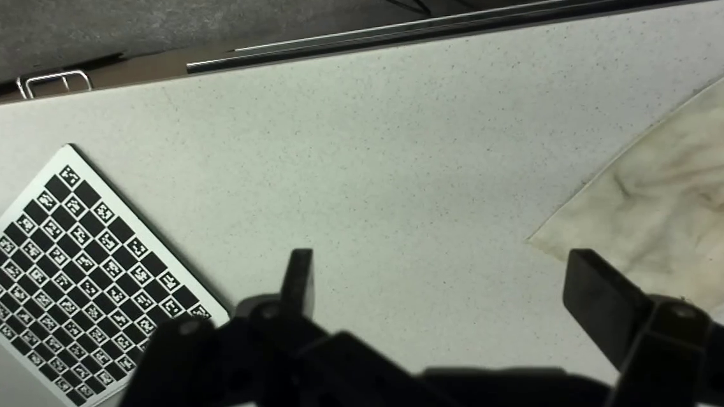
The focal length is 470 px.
Prompt: The point at (121,23) or the point at (698,235): which one is farther away from the camera?
Response: The point at (121,23), by depth.

Prompt: Please tell me the depth of the point at (571,96) as seen from the camera.
Response: Looks like 44.7 cm.

Prompt: Quick one: the point at (681,106) nearer the lens than the point at (95,21)?
Response: Yes

Prompt: What's the depth to the point at (326,161)?
Response: 51.5 cm.

Prompt: Please report the distance between the lens and the point at (475,177).
Response: Close to 49.8 cm.

